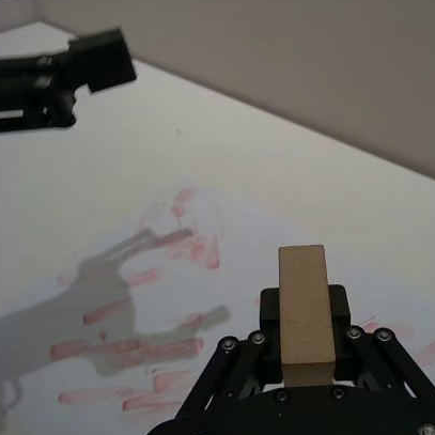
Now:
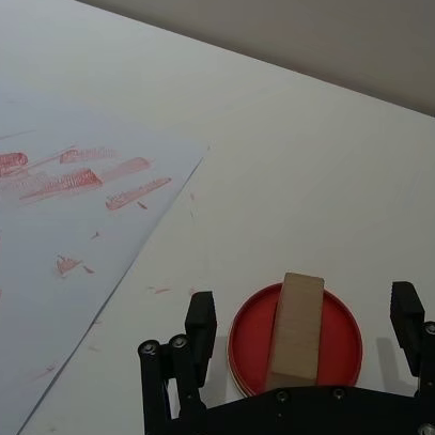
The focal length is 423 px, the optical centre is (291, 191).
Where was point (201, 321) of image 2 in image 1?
on the gripper
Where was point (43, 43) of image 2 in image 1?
[329, 193]
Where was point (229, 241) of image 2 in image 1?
out of view
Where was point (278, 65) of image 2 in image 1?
out of view
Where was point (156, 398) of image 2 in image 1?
on the gripper
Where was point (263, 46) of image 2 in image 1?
out of view
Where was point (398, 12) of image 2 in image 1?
out of view
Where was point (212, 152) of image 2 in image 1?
out of view
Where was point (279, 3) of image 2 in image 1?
out of view
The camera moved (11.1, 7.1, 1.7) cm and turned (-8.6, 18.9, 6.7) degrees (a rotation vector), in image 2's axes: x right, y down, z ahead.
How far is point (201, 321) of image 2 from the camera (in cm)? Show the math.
Match in image 1: it moves with the camera, so can't triangulate
Depth by eye ≈ 16.0 cm
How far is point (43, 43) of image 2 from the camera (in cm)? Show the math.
Match in image 1: (329, 193)
Lens distortion: small
Corrected for the turn = (329, 193) rotated by (8.6, -18.9, -6.7) degrees = (183, 132)
Disparity in x = 183 - 43 = 140 px
Pixels from centre = 183 - 291 = -108 px
Depth = (focal length · move right - pixels from centre · move ahead) / disparity = (423 · 11.1 - (-108) · 1.7) / 140 = (4695.3 - (-183.6)) / 140 = 4878.9 / 140 = 34.8 cm
